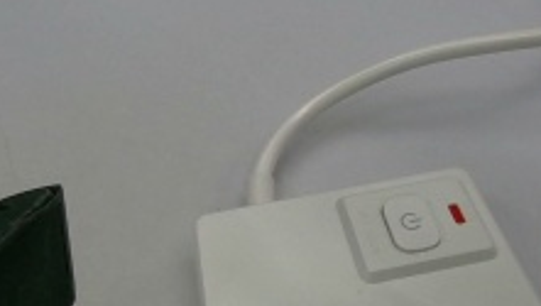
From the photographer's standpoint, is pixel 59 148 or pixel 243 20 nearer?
pixel 59 148

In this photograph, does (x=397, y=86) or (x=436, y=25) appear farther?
(x=436, y=25)

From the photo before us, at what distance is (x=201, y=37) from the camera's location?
0.255 meters

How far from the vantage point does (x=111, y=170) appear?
0.668ft

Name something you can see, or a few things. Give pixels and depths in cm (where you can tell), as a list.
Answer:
- round button [412, 221]: 14.8 cm
- white cord [436, 52]
- small red light [456, 214]: 14.9 cm

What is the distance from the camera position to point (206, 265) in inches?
5.78

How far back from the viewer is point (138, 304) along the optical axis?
0.165m

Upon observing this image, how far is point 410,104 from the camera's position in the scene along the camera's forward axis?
215 millimetres

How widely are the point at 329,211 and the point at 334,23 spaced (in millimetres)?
127

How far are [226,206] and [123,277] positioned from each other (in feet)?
0.138

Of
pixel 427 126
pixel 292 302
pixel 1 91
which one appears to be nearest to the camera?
pixel 292 302

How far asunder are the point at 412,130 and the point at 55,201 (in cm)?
15.0

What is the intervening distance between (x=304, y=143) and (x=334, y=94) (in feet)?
0.073

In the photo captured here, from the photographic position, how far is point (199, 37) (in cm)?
25.5

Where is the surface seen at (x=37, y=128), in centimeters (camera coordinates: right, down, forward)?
(-9.7, -1.0, 22.1)

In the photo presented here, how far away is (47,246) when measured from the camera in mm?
85

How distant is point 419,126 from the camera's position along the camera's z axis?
207 mm

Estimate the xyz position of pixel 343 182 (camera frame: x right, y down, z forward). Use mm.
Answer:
(26, 11, 192)
